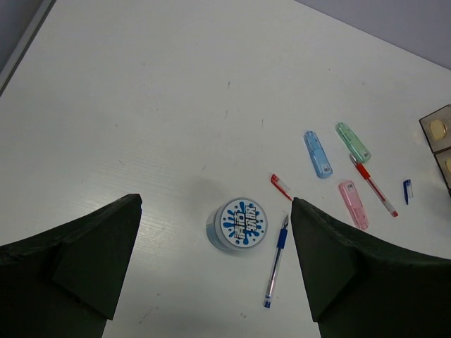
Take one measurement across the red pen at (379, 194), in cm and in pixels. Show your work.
True size ≈ 13.5 cm
Edge pixels: (350, 154), (396, 216)
Size in pixels = √((396 − 350)² + (216 − 154)²) = 77 px
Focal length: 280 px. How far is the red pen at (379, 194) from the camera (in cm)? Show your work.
Depth = focal length × true size / size in pixels = 280 × 13.5 / 77 = 49.1 cm
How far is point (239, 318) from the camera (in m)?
0.37
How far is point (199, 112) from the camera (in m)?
0.44
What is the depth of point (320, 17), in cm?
58.5
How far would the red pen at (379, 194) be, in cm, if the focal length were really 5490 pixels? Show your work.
Depth = focal length × true size / size in pixels = 5490 × 13.5 / 77 = 962.5 cm
